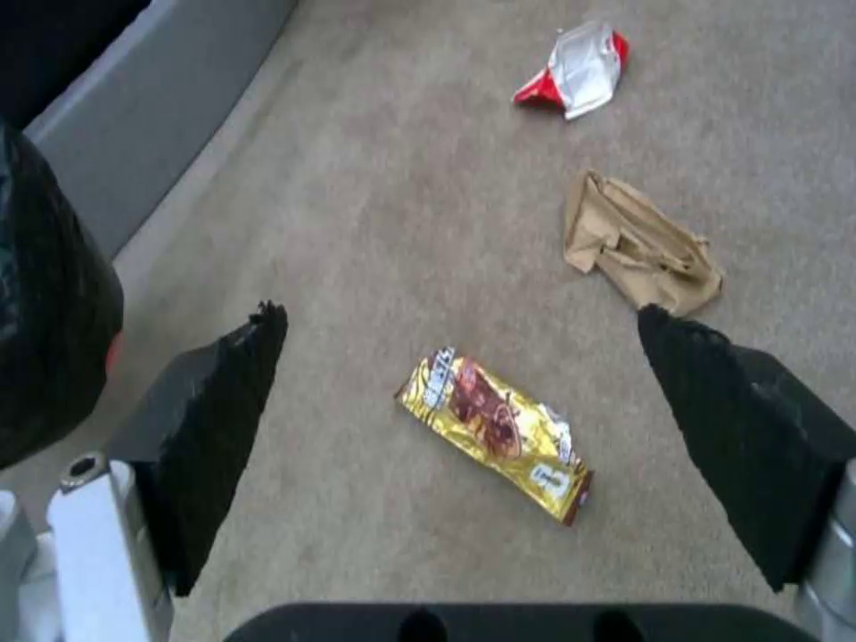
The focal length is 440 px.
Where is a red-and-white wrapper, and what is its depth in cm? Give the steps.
Location: (578, 81)
Opposite edges: (551, 55), (609, 100)
Size in pixels = √((609 - 551)² + (100 - 55)²) = 73 px
True size ≈ 9.3 cm
Depth = focal length × true size / size in pixels = 440 × 9.3 / 73 = 56.1 cm
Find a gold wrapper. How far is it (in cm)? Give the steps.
Location: (506, 431)
Opposite edges: (417, 366), (588, 488)
Size in pixels = √((588 - 417)² + (488 - 366)²) = 210 px
True size ≈ 18.8 cm
Depth = focal length × true size / size in pixels = 440 × 18.8 / 210 = 39.4 cm
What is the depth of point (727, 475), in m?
0.092
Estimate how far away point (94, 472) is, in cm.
7.0
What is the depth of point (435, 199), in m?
0.603
